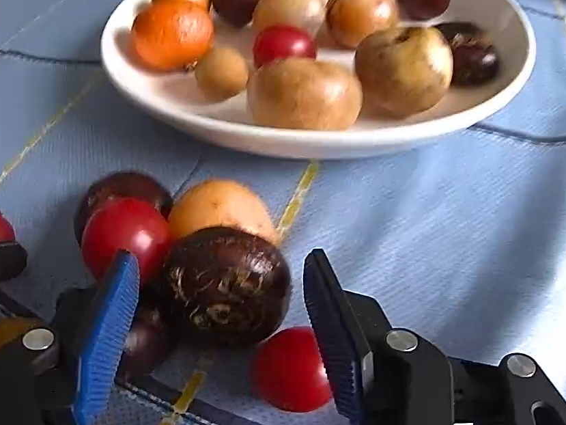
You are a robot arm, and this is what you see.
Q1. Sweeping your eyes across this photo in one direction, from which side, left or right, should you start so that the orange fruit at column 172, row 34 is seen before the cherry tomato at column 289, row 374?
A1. left

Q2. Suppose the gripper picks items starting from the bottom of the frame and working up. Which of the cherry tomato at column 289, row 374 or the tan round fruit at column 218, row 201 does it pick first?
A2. the cherry tomato

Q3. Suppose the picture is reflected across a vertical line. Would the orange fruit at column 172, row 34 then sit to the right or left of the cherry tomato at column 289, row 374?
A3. right

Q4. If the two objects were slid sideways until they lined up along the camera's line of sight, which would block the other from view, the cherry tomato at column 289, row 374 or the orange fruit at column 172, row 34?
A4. the cherry tomato

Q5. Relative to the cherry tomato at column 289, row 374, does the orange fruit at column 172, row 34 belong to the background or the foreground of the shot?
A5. the background

